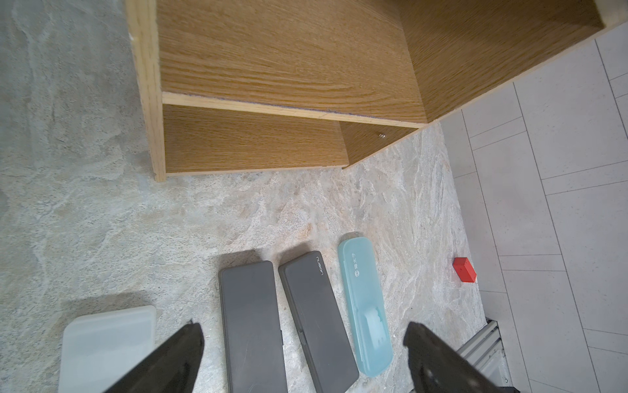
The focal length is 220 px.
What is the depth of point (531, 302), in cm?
57.4
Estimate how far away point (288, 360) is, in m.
0.31
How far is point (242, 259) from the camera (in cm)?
29.9
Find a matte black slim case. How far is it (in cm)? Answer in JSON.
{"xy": [306, 283], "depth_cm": 31.6}
